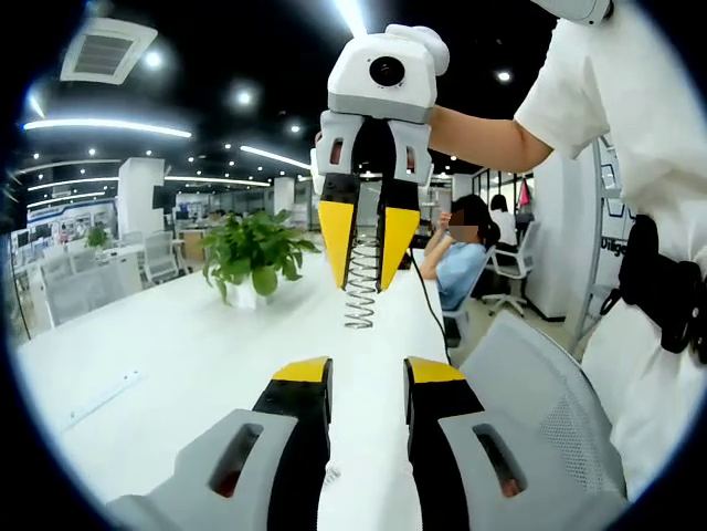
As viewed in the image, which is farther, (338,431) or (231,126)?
(231,126)

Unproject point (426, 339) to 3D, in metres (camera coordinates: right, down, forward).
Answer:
(0.155, 0.196, 0.532)

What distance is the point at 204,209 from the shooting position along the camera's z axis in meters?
5.363

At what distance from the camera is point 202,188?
5230mm

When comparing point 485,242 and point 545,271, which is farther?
point 545,271

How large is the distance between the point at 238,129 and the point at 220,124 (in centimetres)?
46.5

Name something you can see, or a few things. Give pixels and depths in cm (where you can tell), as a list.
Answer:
- potted plant [253, 251]: 59.4 cm
- spring [360, 290]

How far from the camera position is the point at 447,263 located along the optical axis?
1012mm

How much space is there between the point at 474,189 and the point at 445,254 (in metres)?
5.784

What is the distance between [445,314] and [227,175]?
21.145 ft

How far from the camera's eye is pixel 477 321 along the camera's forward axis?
2.069 metres

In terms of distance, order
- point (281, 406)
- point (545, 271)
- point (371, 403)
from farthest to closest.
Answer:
point (545, 271), point (371, 403), point (281, 406)

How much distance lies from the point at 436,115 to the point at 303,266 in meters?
1.111

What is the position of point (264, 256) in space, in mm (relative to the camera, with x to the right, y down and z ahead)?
(-272, -6, 605)

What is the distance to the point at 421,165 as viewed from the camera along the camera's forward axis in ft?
0.487

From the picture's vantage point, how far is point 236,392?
1.046 ft

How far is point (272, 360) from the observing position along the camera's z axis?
429mm

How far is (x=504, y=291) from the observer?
244.8cm
